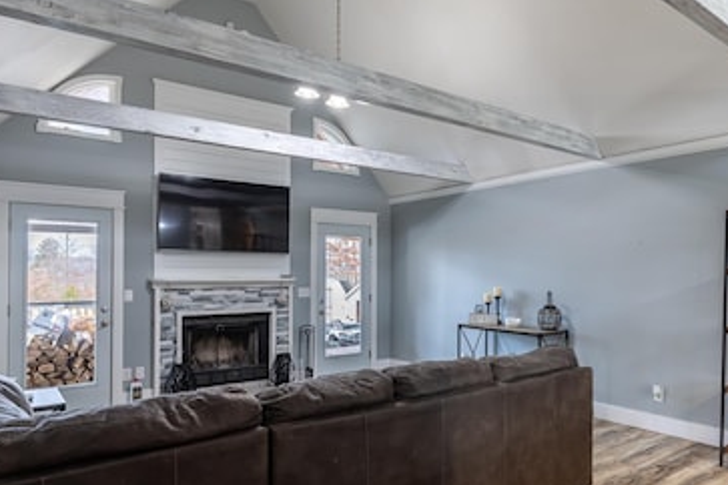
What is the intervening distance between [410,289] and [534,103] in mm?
3355

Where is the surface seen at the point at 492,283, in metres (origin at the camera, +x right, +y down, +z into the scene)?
(1.51, 0.48, 6.08)

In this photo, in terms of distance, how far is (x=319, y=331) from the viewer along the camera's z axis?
7.23 m

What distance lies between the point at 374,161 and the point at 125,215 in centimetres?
266

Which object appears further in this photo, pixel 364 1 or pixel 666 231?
pixel 364 1

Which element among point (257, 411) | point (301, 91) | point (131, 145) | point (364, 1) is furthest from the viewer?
point (131, 145)

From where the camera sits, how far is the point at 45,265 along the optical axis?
19.2 feet

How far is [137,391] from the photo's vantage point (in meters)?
6.09

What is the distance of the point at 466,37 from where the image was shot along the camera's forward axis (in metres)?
4.77

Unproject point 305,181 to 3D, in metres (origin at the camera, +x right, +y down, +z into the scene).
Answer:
(-0.66, -0.75, 7.25)

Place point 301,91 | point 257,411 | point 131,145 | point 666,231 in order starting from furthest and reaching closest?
1. point 131,145
2. point 666,231
3. point 301,91
4. point 257,411

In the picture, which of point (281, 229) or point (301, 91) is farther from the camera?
point (281, 229)

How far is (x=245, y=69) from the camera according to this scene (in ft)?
10.3

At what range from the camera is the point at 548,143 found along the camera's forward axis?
14.2ft

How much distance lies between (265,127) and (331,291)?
219 cm

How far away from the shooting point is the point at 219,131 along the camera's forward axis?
4.87 meters

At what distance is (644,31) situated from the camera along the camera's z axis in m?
3.68

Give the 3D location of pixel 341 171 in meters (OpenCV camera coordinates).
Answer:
(-0.22, -0.93, 7.54)

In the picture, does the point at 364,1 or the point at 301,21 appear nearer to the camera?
the point at 364,1

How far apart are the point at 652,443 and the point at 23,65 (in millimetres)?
5316

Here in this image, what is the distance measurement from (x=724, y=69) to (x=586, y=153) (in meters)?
1.33

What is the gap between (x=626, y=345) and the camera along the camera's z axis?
14.6 feet

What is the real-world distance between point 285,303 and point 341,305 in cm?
87
